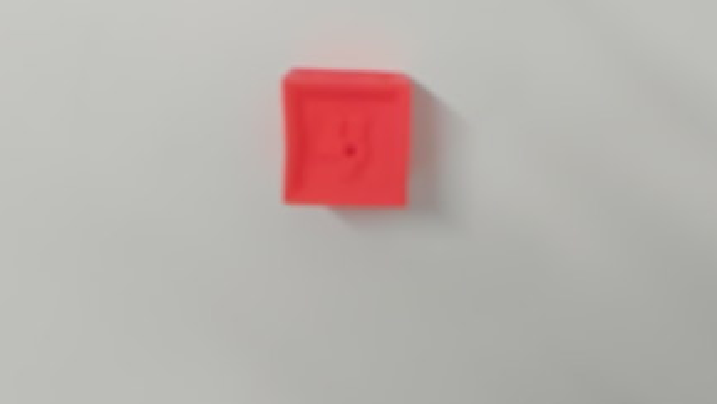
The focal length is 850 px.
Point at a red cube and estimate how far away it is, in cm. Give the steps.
Location: (345, 116)
Endpoints: (344, 205), (348, 73)
Apparent size = sqrt((348 - 344)**2 + (205 - 73)**2) = 132 px
Actual size ~ 5.6 cm
Depth = focal length * actual size / apparent size = 850 * 5.6 / 132 = 36.1 cm
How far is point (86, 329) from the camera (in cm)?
42.9
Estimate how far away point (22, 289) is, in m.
0.422
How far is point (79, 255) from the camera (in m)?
0.418
